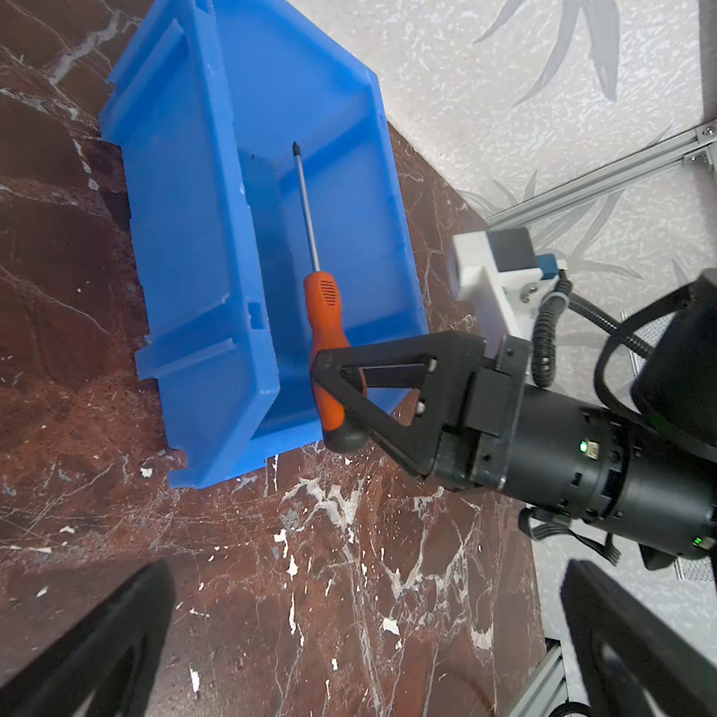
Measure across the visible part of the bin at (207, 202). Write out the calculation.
Physical size ≈ 17.4 cm
Edge pixels: (134, 253), (400, 199)
Size in pixels = √((400 − 134)² + (253 − 199)²) = 271 px
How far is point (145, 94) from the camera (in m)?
0.207
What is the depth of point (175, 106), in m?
0.196
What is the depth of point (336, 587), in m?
0.321
